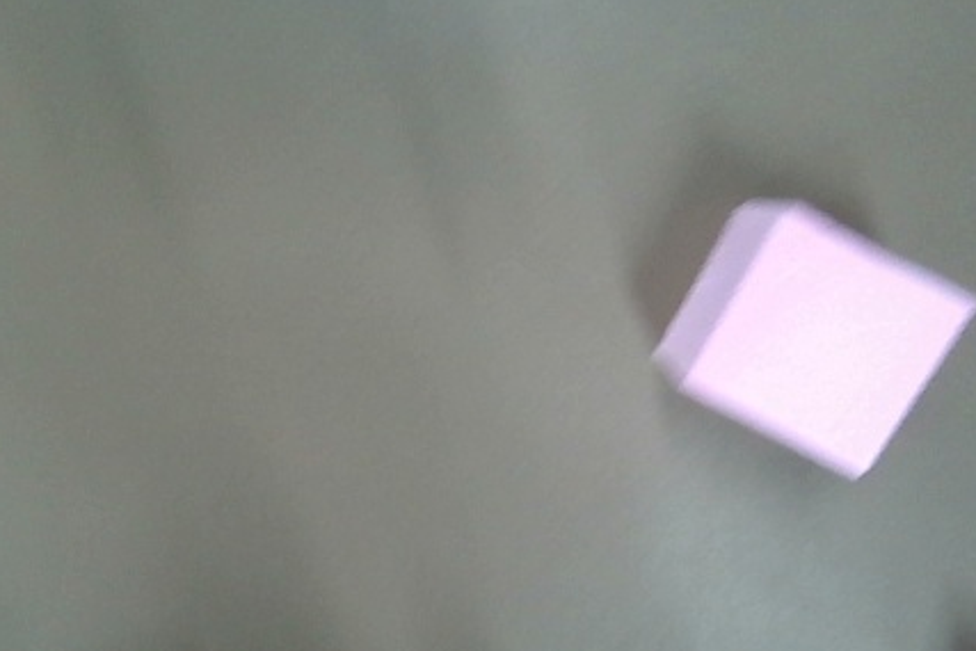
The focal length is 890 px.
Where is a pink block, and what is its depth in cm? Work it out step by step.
Pixel: (810, 334)
Edges: (699, 274), (917, 391)
Span in pixels = √((917 − 699)² + (391 − 274)²) = 247 px
Actual span ≈ 7.9 cm
Distance = focal length × actual span / span in pixels = 890 × 7.9 / 247 = 28.5 cm
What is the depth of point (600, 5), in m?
0.30
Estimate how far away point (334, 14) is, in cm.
31.0
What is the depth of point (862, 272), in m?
0.26
